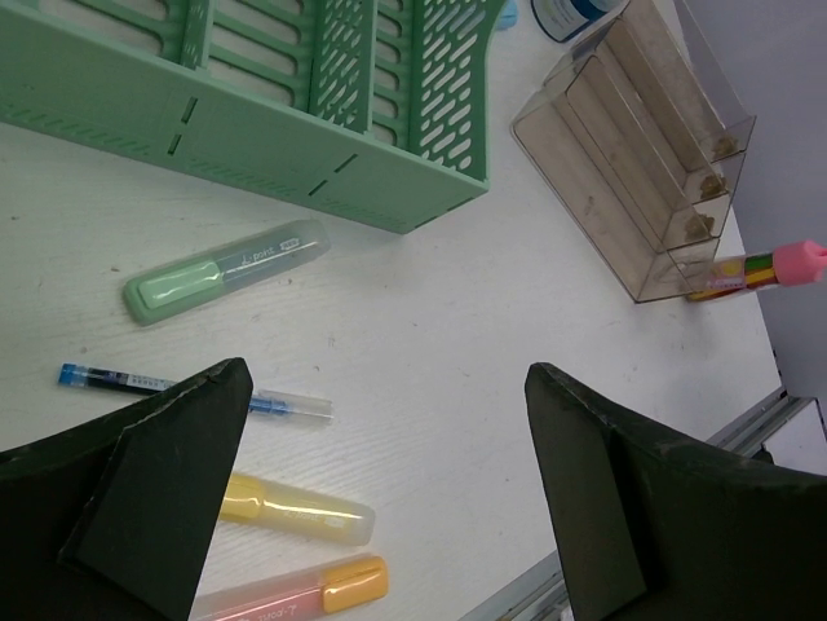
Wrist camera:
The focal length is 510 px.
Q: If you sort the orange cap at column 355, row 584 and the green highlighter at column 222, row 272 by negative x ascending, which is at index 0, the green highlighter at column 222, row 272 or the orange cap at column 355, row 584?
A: The orange cap
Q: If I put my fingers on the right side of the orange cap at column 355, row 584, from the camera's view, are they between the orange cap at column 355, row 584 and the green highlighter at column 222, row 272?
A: No
